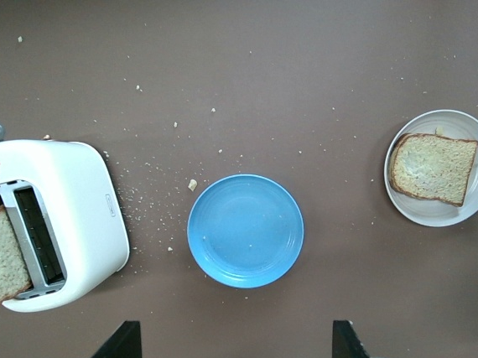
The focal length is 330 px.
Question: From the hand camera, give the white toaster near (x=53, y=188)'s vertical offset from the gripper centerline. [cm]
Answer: 6.2cm up

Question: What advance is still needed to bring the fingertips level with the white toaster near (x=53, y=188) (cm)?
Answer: 24.3cm

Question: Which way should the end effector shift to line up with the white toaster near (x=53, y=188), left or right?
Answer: left

